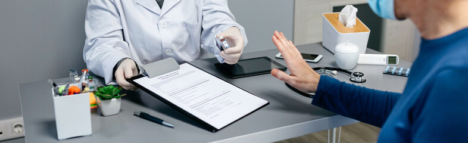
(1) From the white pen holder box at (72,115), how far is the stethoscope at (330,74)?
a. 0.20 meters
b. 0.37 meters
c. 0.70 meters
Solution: c. 0.70 meters
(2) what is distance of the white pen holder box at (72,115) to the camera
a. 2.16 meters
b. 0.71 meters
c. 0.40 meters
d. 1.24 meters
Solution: d. 1.24 meters
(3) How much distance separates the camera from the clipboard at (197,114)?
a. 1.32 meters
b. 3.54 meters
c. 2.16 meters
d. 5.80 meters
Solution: a. 1.32 meters
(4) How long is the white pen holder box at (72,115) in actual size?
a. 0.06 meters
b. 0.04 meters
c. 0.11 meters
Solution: c. 0.11 meters
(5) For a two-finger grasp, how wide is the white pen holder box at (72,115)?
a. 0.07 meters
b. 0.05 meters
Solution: a. 0.07 meters
